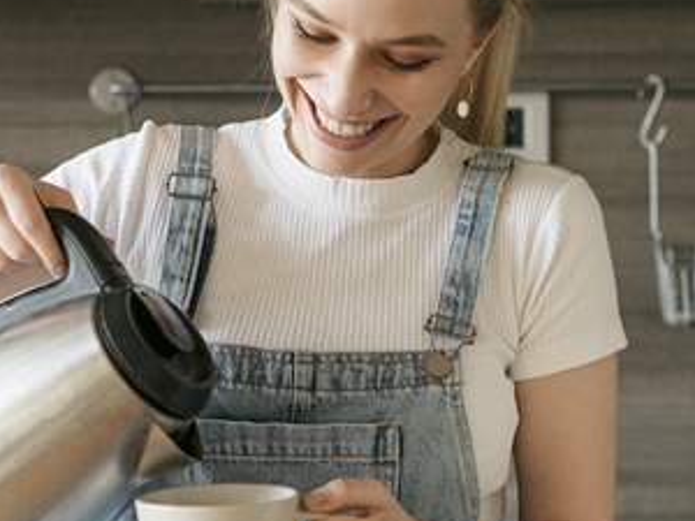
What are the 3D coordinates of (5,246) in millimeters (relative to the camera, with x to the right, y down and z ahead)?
(-203, -8, 1059)

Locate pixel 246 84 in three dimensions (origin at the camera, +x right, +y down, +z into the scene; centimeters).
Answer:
(-12, -20, 204)

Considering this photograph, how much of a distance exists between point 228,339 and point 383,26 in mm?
267

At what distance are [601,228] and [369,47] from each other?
26cm

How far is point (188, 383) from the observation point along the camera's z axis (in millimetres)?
1012

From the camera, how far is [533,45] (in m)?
2.04

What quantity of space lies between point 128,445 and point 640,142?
3.72ft

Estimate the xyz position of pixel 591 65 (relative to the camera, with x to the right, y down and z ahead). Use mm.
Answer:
(282, -224, 2037)

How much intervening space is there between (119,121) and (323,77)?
947 millimetres

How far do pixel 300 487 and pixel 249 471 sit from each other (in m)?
0.04

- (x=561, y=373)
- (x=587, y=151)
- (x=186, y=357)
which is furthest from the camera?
(x=587, y=151)

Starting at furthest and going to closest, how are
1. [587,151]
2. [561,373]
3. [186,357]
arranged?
1. [587,151]
2. [561,373]
3. [186,357]

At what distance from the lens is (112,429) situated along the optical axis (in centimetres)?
101

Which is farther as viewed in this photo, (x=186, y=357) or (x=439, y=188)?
(x=439, y=188)

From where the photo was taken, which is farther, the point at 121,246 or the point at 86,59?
the point at 86,59

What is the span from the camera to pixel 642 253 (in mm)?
2033

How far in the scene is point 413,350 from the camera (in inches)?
49.5

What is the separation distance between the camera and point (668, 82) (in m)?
2.02

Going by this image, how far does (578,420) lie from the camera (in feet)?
4.14

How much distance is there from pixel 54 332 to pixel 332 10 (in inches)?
11.0

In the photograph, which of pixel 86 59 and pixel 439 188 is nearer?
pixel 439 188

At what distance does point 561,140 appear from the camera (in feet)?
6.68

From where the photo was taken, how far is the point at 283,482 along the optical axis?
49.4 inches
